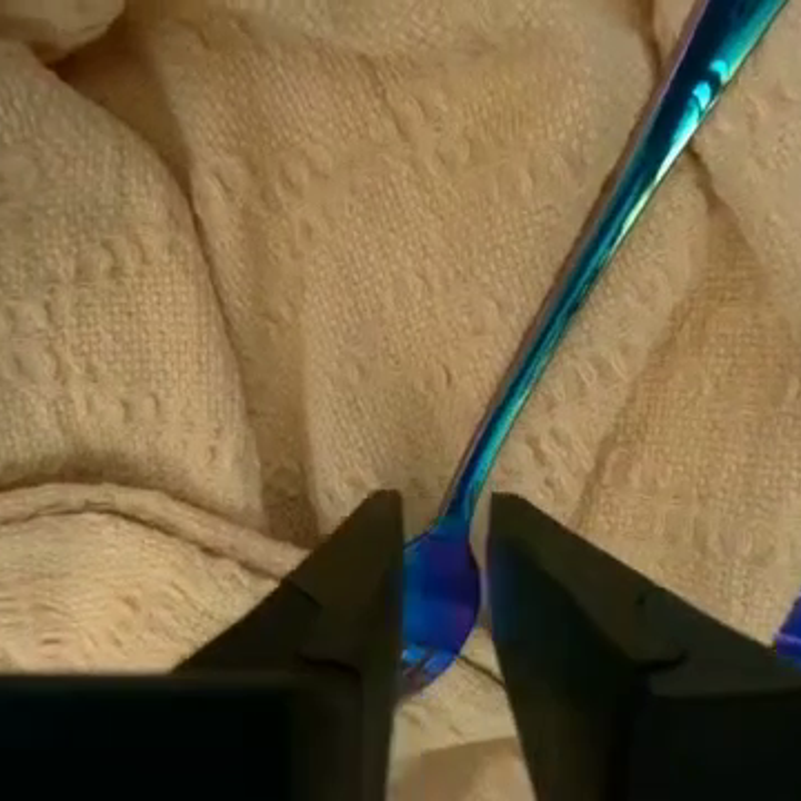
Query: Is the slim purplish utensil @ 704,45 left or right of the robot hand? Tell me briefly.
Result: Right for the slim purplish utensil @ 704,45.
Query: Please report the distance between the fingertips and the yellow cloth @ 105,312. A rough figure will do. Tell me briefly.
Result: approx 77mm
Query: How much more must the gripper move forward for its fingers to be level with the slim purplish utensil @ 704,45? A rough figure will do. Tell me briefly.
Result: Roughly 44mm.
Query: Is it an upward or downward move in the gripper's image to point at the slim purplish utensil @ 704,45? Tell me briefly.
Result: Up, in the camera frame.
